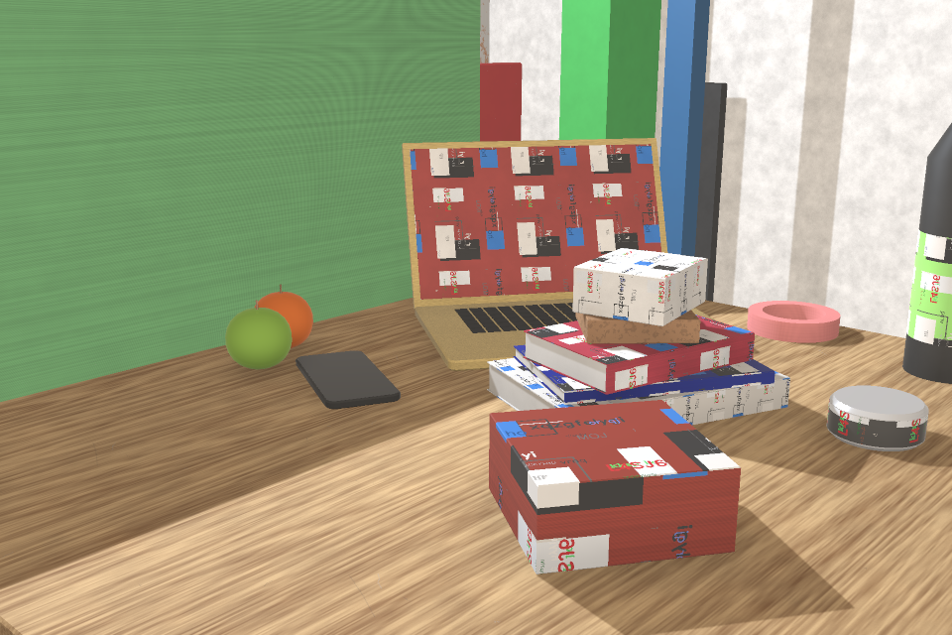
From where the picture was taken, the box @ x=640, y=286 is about 947 mm away.
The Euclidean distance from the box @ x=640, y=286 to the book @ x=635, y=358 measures 69 mm.
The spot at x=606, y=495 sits 691 mm from the camera.
